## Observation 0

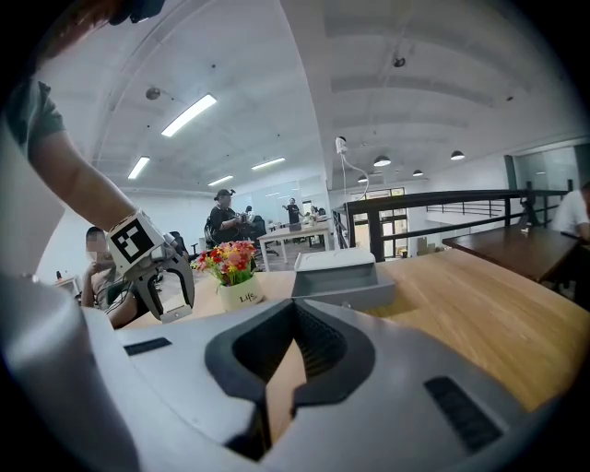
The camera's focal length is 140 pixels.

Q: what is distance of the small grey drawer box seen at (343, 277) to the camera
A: ~0.41 m
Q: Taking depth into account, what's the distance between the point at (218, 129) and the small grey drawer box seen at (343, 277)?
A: ~4.58 m
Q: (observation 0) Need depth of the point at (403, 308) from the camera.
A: ~0.25 m
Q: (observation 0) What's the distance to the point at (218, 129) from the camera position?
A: ~3.03 m
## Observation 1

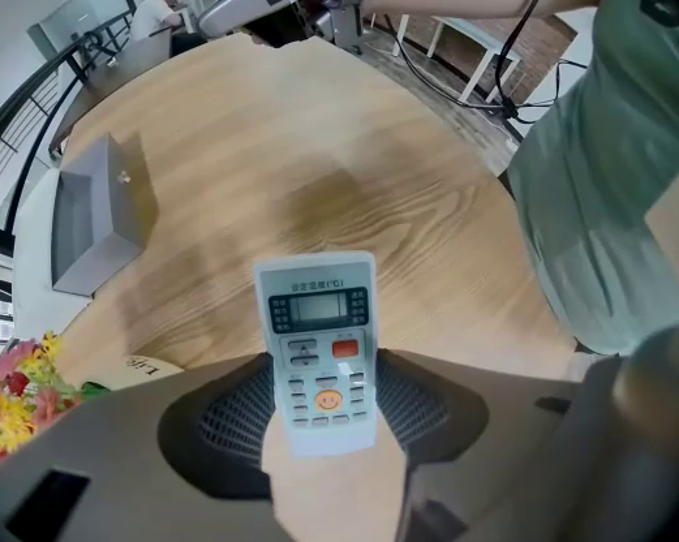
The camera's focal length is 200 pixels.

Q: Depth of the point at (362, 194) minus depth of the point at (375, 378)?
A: ~0.14 m
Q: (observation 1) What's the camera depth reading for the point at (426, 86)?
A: ~1.49 m
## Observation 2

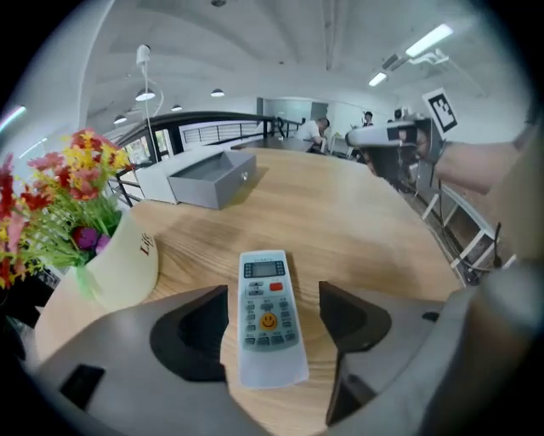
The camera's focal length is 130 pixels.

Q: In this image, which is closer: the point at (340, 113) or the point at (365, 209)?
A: the point at (365, 209)
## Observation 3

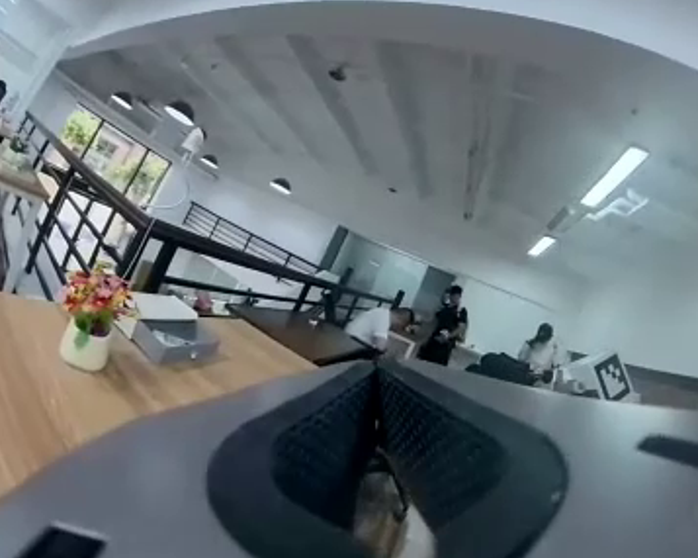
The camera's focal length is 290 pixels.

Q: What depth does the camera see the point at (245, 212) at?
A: ~7.35 m
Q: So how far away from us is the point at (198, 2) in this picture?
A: ~1.33 m
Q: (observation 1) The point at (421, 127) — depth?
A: ~0.29 m
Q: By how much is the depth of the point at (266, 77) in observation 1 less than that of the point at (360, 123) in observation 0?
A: 3.07 m
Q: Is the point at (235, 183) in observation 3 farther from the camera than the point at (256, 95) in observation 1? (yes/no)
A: yes
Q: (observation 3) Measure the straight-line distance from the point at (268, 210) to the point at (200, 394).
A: ~6.97 m
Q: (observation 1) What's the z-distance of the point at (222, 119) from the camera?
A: ~0.24 m
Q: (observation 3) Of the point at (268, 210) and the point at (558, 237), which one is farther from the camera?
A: the point at (268, 210)
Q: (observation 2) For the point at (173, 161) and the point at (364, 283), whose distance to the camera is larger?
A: the point at (173, 161)
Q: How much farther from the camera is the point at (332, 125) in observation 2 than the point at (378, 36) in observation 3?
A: 3.24 m
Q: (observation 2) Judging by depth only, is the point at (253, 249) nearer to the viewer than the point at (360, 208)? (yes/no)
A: yes
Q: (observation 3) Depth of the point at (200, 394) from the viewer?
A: ~0.70 m
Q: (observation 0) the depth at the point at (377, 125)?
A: ~3.35 m
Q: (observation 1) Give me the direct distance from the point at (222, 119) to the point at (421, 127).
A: ~0.35 m
